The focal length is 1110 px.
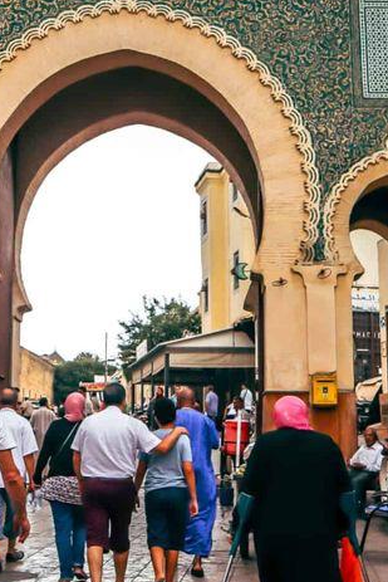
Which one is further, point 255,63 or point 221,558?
point 255,63

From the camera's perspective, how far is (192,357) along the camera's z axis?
17551 millimetres

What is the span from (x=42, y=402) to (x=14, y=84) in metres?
17.9

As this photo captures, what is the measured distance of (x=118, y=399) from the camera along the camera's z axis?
782 cm

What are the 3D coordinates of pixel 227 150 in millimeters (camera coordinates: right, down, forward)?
(522, -2165, 17065)

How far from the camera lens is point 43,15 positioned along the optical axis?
14672 mm

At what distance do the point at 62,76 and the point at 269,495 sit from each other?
10447 mm

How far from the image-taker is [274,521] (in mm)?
5358

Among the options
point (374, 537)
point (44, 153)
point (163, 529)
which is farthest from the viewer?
point (44, 153)

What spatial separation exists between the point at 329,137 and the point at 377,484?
4405mm

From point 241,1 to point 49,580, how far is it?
8.77 m

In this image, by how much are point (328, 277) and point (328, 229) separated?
24.5 inches

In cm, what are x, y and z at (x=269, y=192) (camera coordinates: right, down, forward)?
(97, -126, 1434)

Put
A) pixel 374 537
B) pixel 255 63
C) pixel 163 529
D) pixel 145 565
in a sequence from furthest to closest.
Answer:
pixel 255 63, pixel 374 537, pixel 145 565, pixel 163 529

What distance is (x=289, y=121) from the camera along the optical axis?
14457mm

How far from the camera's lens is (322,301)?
553 inches

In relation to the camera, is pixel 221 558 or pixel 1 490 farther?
pixel 221 558

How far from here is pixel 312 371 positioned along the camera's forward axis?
13.9 metres

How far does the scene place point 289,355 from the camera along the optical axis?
14.0 metres

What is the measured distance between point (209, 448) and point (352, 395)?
4792 mm

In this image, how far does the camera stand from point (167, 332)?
44.6m

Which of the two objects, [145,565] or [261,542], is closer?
[261,542]

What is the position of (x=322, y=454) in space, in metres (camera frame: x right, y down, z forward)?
(0.60, 0.76, 5.36)
